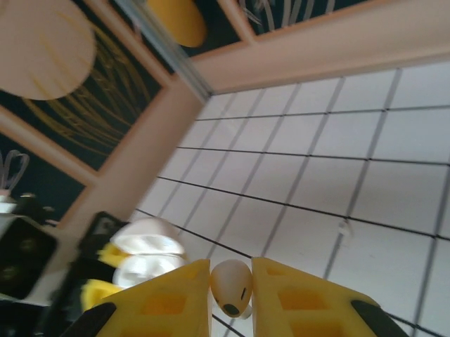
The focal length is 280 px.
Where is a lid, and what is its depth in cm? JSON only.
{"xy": [148, 235], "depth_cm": 15.3}
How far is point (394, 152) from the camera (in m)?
0.397
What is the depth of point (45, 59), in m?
0.612
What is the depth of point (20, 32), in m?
0.578
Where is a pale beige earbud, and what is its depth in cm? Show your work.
Pixel: (230, 281)
Edges: (231, 260), (231, 316)
Span in pixels = 316 - 260 = 56 px
Actual span ≈ 1.6 cm
Depth = focal length * actual span / span in pixels = 280 * 1.6 / 56 = 8.0 cm
